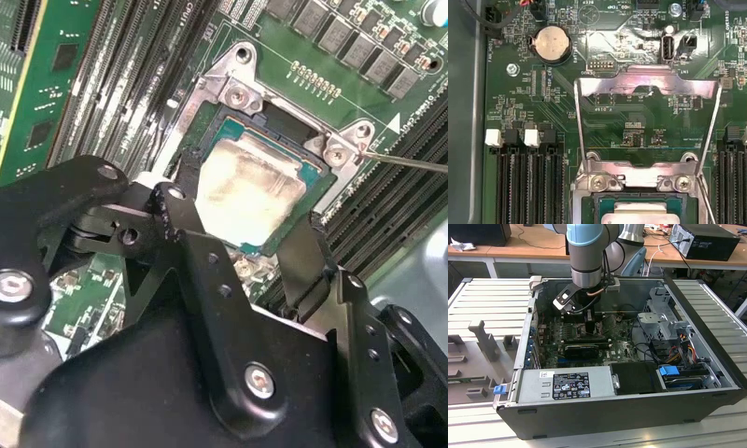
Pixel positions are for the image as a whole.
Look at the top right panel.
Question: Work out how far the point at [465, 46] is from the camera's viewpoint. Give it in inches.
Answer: I'd say 7in.

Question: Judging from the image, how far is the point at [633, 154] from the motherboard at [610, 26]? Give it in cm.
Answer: 8cm

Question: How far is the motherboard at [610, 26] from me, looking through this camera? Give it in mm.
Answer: Roughly 178mm from the viewpoint.

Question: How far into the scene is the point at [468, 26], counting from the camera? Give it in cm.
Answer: I'd estimate 17cm.

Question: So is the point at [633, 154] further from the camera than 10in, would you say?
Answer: no

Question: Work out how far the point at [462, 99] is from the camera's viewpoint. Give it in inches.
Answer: Roughly 6in from the viewpoint.

